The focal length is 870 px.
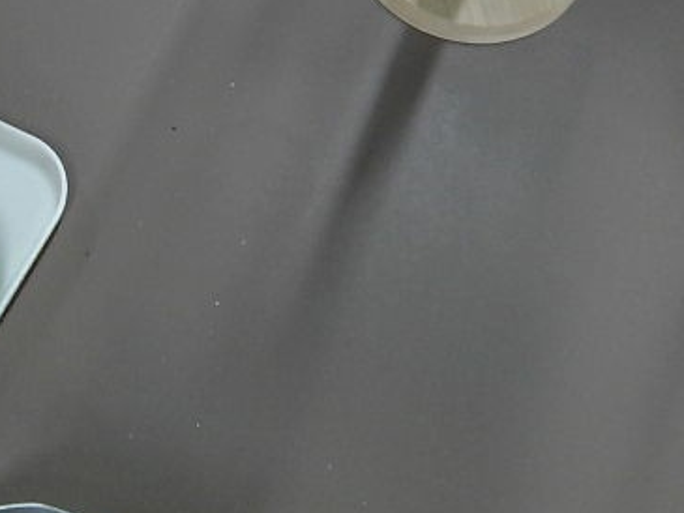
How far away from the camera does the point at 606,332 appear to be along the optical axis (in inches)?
18.99

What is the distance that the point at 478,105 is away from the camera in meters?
0.517

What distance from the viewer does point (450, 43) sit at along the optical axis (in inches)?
20.78

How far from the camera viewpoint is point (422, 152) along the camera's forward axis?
0.503m

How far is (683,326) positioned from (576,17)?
198mm

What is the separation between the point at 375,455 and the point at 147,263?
0.158 meters

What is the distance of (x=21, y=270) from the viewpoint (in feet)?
1.453

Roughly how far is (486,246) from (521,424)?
9.9cm

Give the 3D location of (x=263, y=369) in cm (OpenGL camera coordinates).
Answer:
(-4.1, -5.9, -45.2)

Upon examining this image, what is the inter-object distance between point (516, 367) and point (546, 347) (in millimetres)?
21

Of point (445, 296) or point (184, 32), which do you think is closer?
point (445, 296)

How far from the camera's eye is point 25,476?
1.379 feet

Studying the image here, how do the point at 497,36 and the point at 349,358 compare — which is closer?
the point at 349,358

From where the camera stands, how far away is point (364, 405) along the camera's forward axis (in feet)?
1.487

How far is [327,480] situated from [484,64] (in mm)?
261

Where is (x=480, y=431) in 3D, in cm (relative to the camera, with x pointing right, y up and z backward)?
(7.2, -9.1, -45.6)

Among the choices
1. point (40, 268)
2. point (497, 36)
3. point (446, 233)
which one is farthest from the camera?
point (497, 36)

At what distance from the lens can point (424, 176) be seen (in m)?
0.498

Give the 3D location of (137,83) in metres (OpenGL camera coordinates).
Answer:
(-0.118, 0.100, -0.495)

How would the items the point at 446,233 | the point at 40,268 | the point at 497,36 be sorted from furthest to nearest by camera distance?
the point at 497,36
the point at 446,233
the point at 40,268

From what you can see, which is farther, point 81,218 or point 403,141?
point 403,141

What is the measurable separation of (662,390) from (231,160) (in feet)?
0.871

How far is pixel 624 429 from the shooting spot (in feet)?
1.530
